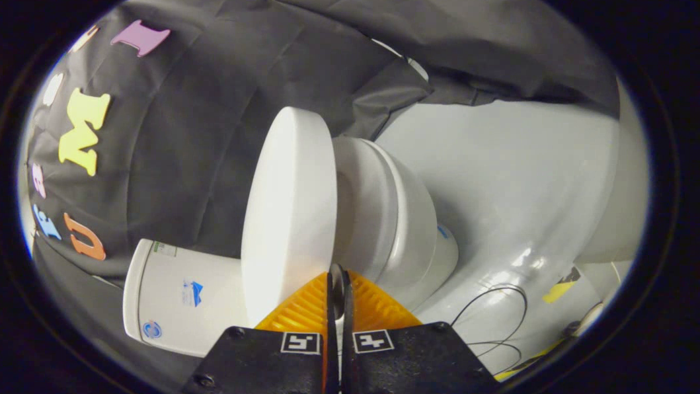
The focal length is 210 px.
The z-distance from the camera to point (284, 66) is 64.9 centimetres.
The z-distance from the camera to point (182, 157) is 64.6 centimetres.
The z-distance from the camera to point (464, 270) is 47.5 centimetres.
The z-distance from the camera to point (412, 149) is 78.7 centimetres.
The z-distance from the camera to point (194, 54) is 43.6 centimetres.
